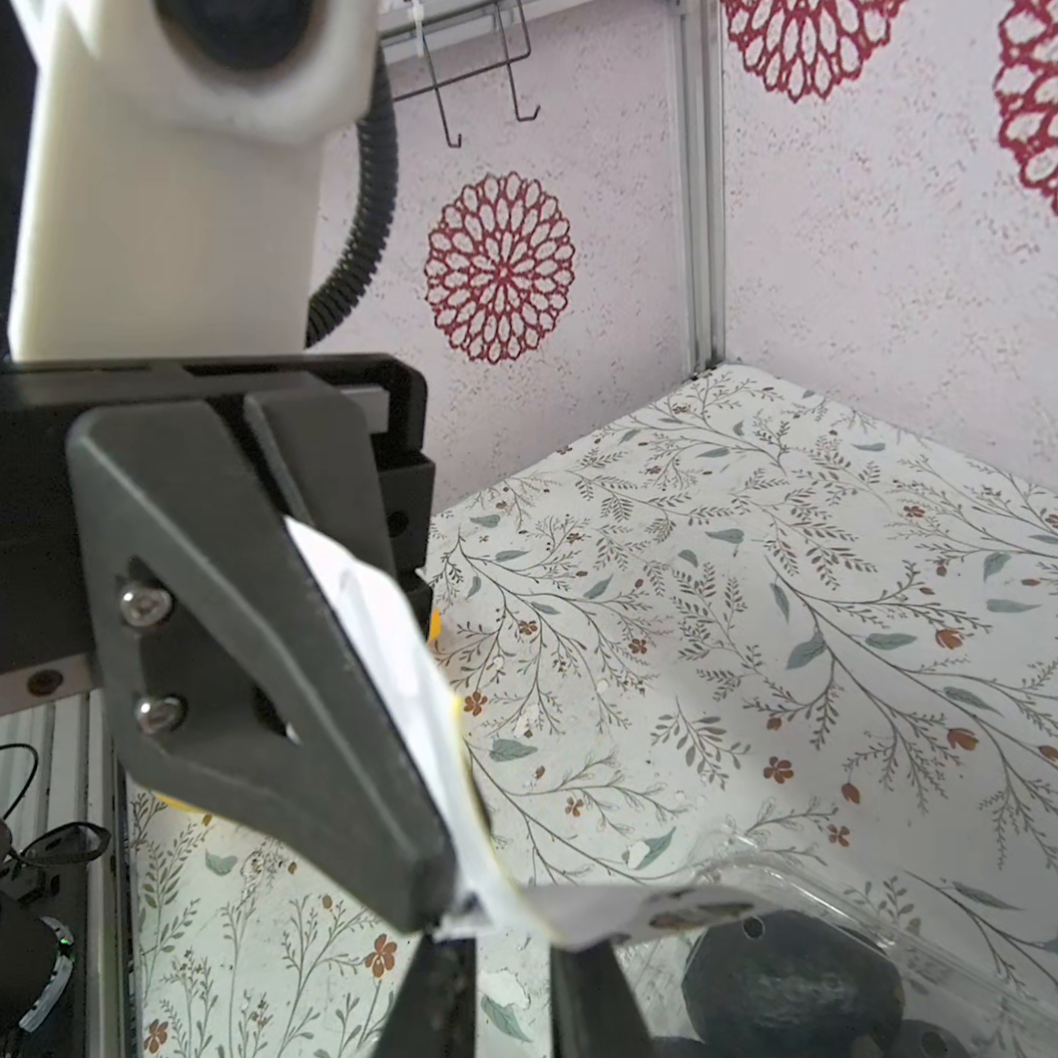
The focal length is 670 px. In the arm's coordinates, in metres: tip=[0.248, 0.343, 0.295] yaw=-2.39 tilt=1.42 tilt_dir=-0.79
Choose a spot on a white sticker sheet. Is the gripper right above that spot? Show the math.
White sticker sheet: pixel (382, 630)
Spot straight below the gripper: (517, 934)
Error right in the picture ≈ -0.007 m
Error up in the picture ≈ 0.013 m
Picture right, in the arm's axes = (cos(yaw), sin(yaw)) = (cos(-2.39), sin(-2.39)) = (-0.731, -0.683)
Picture up, in the arm's axes = (-sin(yaw), cos(yaw)) = (0.683, -0.731)
Move = error right × picture right + error up × picture up = -0.007 × (-0.731, -0.683) + 0.013 × (0.683, -0.731) = (0.014, -0.005) m
Goal = tip + move = (0.248, 0.343) + (0.014, -0.005) = (0.262, 0.338) m
Length of the move = √(0.014² + (-0.005)²) = 0.015 m
Lined up (within 0.02 m)? 0.015 < 0.02, so yes
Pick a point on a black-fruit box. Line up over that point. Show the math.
Black-fruit box: pixel (788, 992)
Spot straight below the gripper: (517, 934)
Error right in the picture ≈ 0.061 m
Error up in the picture ≈ 0.072 m (as if seen from straight overhead; perspective puts the point's pixel below the landing spot)
Picture right, in the arm's axes = (cos(yaw), sin(yaw)) = (cos(-2.39), sin(-2.39)) = (-0.731, -0.683)
Picture up, in the arm's axes = (-sin(yaw), cos(yaw)) = (0.683, -0.731)
Move = error right × picture right + error up × picture up = 0.061 × (-0.731, -0.683) + 0.072 × (0.683, -0.731) = (0.005, -0.094) m
Goal = tip + move = (0.248, 0.343) + (0.005, -0.094) = (0.253, 0.249) m
Length of the move = √(0.005² + (-0.094)²) = 0.094 m
Lined up before the move (within 0.02 m)? 0.094 ≥ 0.02, so no
